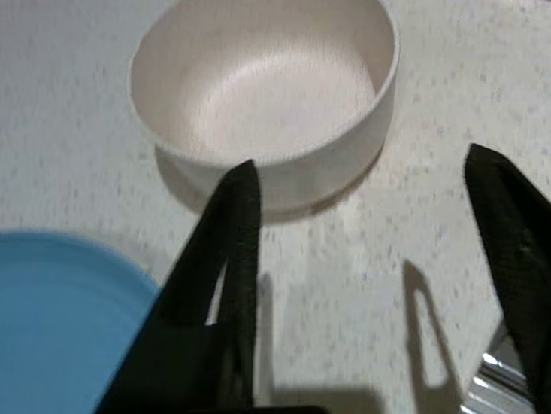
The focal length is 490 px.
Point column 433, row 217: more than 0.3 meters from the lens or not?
no
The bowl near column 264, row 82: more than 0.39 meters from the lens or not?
no
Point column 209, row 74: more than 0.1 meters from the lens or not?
yes
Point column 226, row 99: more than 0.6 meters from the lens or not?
no
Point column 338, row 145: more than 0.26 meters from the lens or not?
no
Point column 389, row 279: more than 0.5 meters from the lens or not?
no
